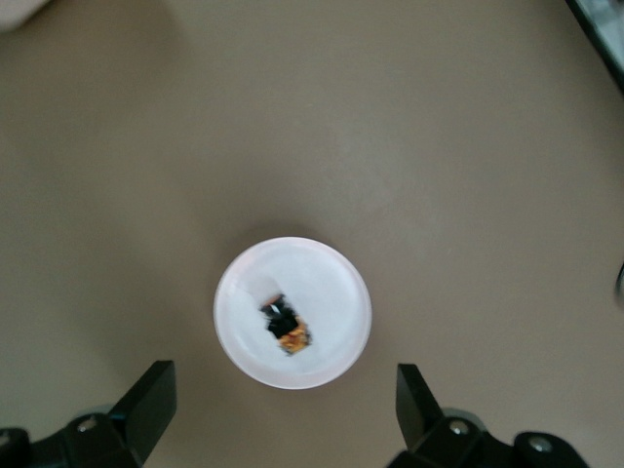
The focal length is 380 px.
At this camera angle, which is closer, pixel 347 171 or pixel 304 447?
pixel 347 171

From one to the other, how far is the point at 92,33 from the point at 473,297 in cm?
55.3

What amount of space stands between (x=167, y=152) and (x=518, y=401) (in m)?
0.519

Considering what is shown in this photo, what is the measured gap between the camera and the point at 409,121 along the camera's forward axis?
17.06 inches

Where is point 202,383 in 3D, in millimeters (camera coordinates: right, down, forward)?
(-141, 187, 473)

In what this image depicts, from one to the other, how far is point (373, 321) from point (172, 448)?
1.009 ft

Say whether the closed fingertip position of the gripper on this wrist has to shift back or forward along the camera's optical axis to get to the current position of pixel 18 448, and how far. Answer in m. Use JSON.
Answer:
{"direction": "back", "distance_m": 0.066}

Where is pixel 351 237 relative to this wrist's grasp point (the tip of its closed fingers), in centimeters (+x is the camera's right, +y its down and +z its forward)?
(5.5, -5.8, 28.5)

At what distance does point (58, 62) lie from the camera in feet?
1.484

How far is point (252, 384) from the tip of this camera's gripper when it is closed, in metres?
0.338

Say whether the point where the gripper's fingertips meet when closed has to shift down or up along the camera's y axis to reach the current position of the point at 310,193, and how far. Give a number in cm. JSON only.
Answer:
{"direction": "up", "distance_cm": 10.9}

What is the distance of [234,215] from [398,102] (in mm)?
233

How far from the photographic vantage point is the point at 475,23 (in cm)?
42.1

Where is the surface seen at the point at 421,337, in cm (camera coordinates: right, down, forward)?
(12.9, 12.3, 45.3)

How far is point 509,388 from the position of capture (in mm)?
451

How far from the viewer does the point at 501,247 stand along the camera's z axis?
439 millimetres

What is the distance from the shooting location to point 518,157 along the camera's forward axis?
1.408 ft

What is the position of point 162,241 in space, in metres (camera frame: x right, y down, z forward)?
(-0.187, 0.007, 0.462)

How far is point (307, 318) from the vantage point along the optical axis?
1.485 ft

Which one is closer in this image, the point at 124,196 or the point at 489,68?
the point at 489,68

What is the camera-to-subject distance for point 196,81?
1.458ft

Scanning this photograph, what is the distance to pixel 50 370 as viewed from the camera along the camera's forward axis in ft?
1.583

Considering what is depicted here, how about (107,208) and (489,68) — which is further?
(107,208)

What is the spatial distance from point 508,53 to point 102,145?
19.20 inches

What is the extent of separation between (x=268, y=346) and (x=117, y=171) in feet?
0.928
